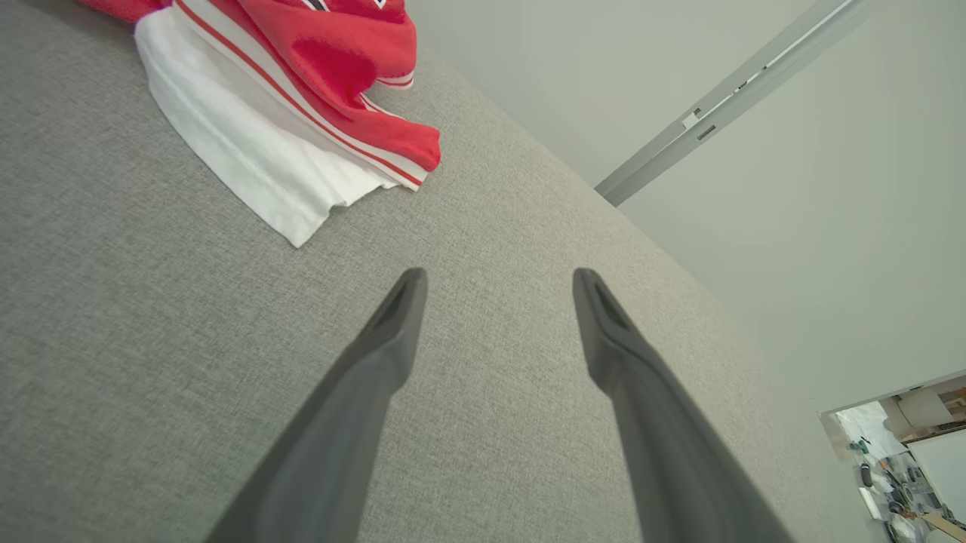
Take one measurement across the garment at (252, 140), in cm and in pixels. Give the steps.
Real size ≈ 12.3 cm
Endpoints: (139, 52), (334, 205)
Size in pixels = √((334 - 139)² + (205 - 52)²) = 248 px
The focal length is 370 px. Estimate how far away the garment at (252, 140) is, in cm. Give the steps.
Distance = focal length × real size / size in pixels = 370 × 12.3 / 248 = 18.4 cm
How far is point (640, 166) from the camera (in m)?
0.77
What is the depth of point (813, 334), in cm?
92.4
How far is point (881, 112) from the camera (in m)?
0.60
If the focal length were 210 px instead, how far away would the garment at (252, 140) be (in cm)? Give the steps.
Distance = focal length × real size / size in pixels = 210 × 12.3 / 248 = 10.4 cm
